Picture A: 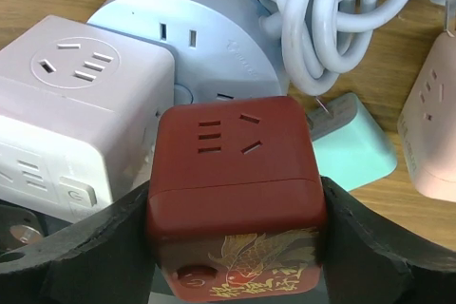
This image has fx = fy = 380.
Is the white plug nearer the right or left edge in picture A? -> left
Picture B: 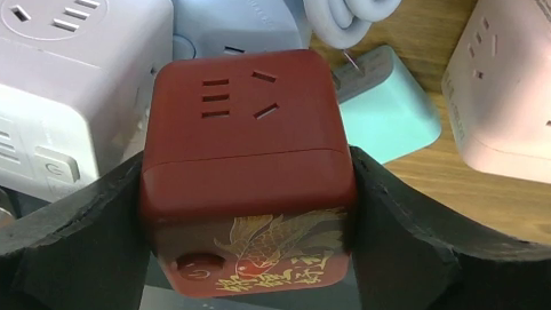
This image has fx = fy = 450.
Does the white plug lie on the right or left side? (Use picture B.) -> left
